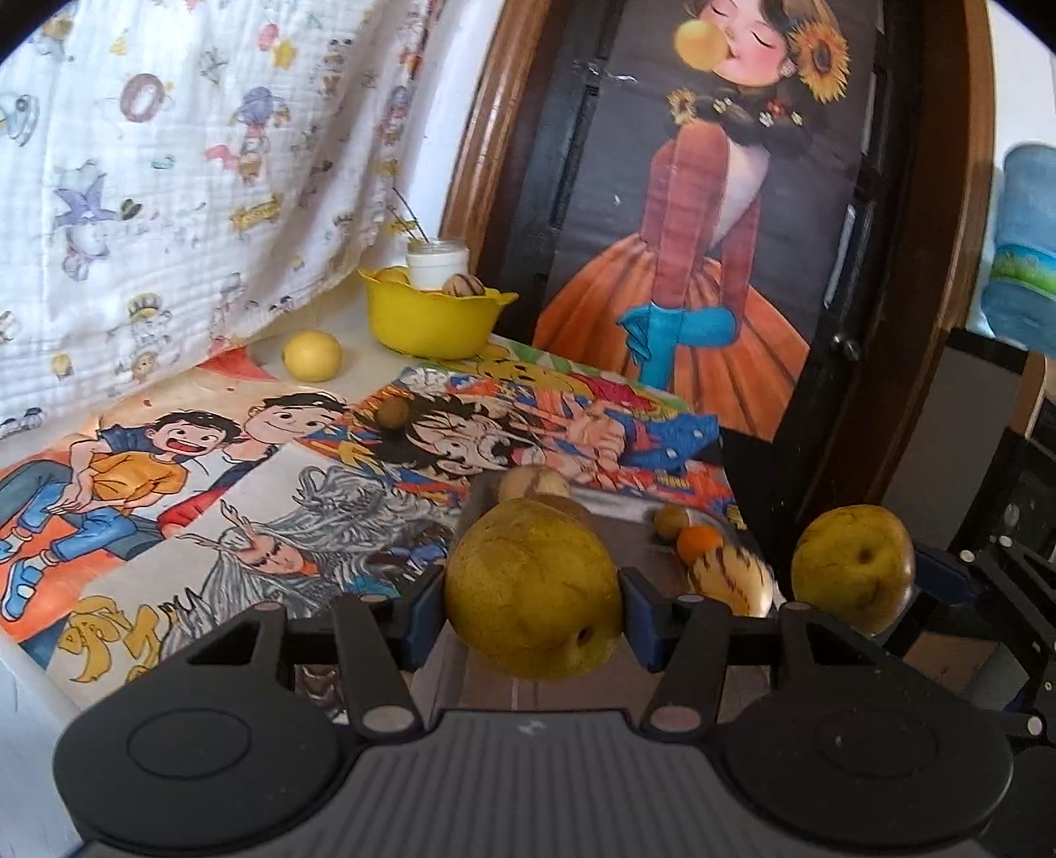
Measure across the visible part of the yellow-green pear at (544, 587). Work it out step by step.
Physical size ≈ 4.8 cm
Edge pixels: (471, 648), (600, 541)
Size in pixels = √((600 - 471)² + (648 - 541)²) = 168 px
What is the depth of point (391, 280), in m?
0.603
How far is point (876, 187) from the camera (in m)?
0.781
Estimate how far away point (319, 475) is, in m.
0.311
